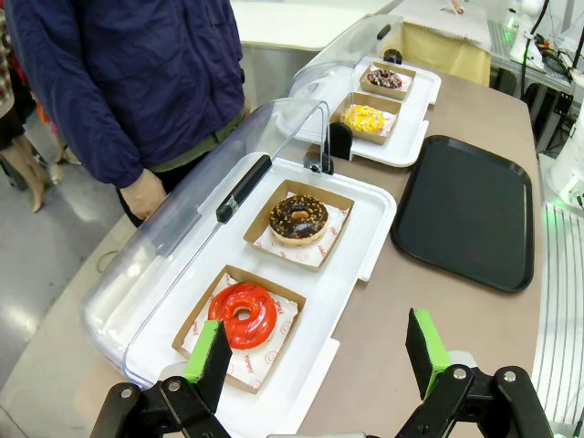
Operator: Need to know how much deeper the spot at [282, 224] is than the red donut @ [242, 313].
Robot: 8.1 cm
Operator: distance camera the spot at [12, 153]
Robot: 161.8 cm
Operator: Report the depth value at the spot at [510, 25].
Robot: 161.0 cm
